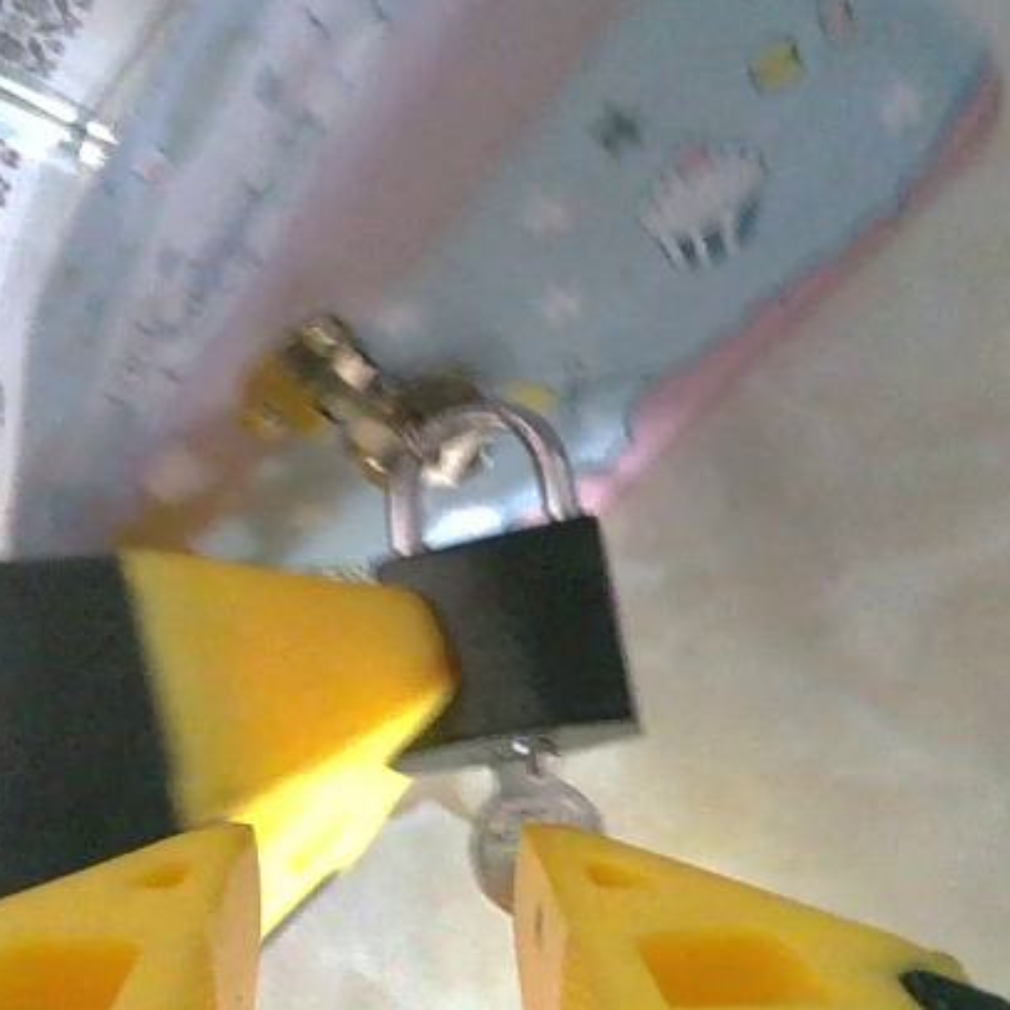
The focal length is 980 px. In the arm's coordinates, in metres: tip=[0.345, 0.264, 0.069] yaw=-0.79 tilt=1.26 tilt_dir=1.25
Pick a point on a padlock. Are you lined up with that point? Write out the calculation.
Padlock: at (532, 621)
Spot straight below the gripper: (776, 929)
Error right in the picture ≈ 0.001 m
Error up in the picture ≈ 0.032 m
Picture right, in the arm's axes = (cos(yaw), sin(yaw)) = (cos(-0.79), sin(-0.79)) = (0.704, -0.710)
Picture up, in the arm's axes = (-sin(yaw), cos(yaw)) = (0.710, 0.704)
Move = error right × picture right + error up × picture up = 0.001 × (0.704, -0.710) + 0.032 × (0.710, 0.704) = (0.023, 0.022) m
New position = tip + move = (0.345, 0.264) + (0.023, 0.022) = (0.368, 0.286) m
Distance to move = √(0.023² + 0.022²) = 0.032 m
Lined up (within 0.02 m)? 0.032 ≥ 0.02, so no
